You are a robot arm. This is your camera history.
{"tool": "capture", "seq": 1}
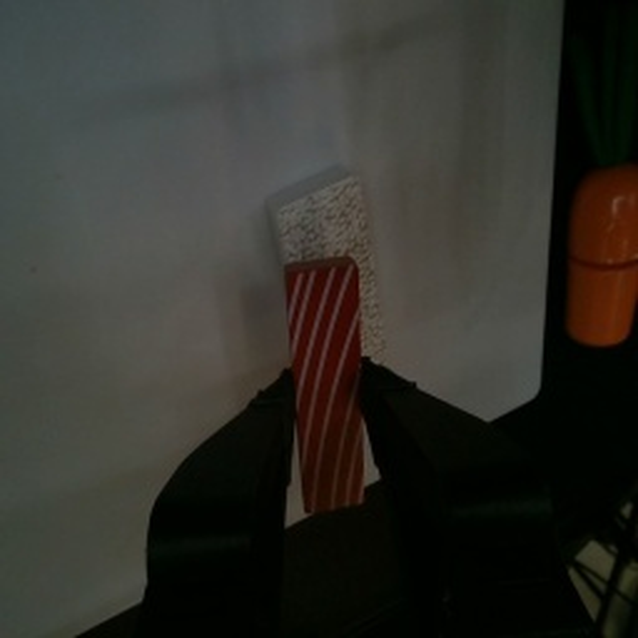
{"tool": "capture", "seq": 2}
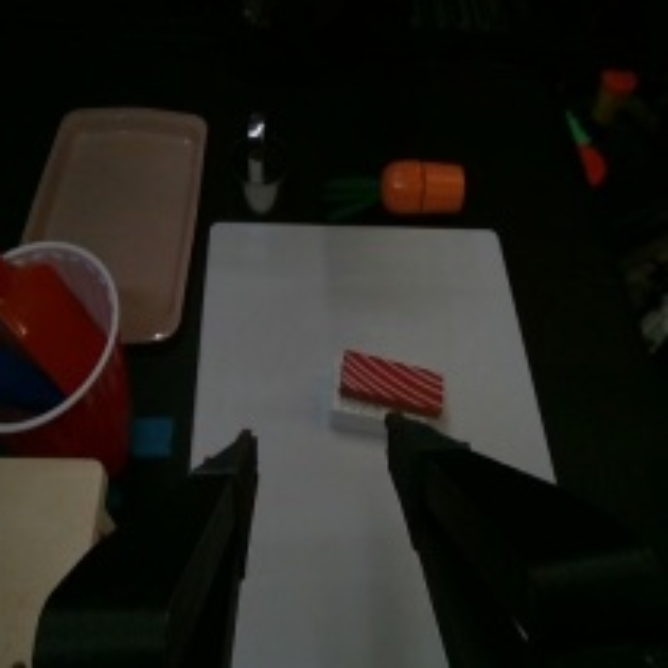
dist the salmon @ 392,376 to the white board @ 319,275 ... 99 mm
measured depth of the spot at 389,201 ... 448 mm
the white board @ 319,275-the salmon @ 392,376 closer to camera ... the salmon
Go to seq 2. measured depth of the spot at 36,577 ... 218 mm
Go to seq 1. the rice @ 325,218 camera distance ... 161 mm
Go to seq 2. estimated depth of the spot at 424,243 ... 436 mm
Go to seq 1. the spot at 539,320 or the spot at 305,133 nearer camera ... the spot at 305,133
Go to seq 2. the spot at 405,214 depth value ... 452 mm
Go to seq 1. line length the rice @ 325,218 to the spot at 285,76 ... 44 mm
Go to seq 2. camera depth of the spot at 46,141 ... 466 mm
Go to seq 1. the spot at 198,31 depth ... 143 mm
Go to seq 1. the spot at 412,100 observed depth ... 168 mm
